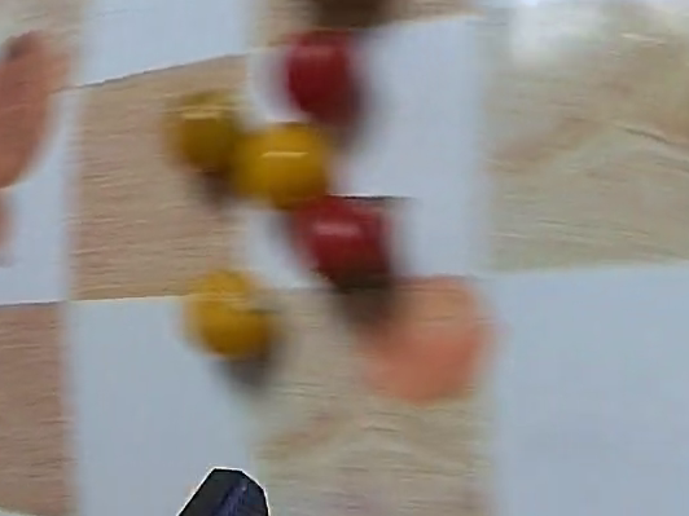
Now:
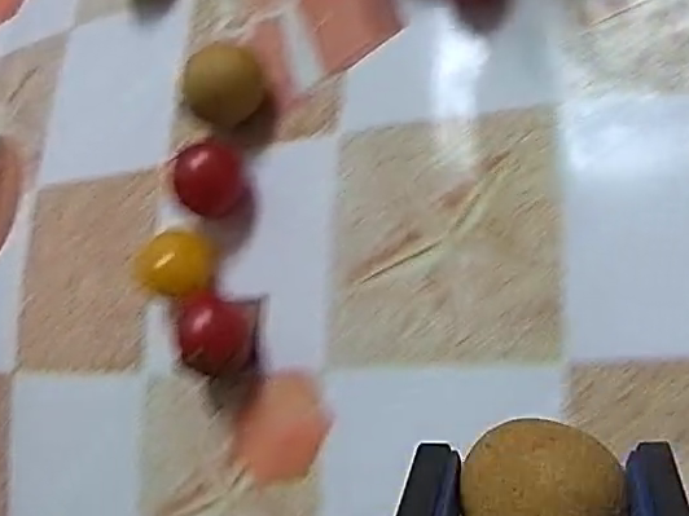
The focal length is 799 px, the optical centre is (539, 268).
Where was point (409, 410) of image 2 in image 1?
[584, 314]
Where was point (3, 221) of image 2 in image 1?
[35, 129]
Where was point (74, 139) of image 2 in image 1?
[124, 29]
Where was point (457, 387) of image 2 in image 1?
[638, 287]
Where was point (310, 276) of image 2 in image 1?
[453, 170]
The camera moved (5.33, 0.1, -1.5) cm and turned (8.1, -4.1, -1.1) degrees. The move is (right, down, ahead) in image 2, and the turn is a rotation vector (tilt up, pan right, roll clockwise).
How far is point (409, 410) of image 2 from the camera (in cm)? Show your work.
Match in image 1: (584, 314)
Lens distortion: small
Corrected for the turn = (584, 314) rotated by (-8.1, 4.1, 1.1) degrees = (641, 431)
Shift in x = 641 - 409 = 232 px
Pixels from centre = 641 - 539 = 102 px
Depth = (focal length * move right - pixels from centre * move ahead) / shift = (799 * 5.33 - 102 * (-1.5)) / 232 = (4258.67 - (-153)) / 232 = 4411.67 / 232 = 19.0 cm
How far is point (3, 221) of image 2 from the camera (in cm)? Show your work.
Match in image 1: (35, 129)
Lens distortion: too large to triangulate
Depth by eye ~ 24.3 cm
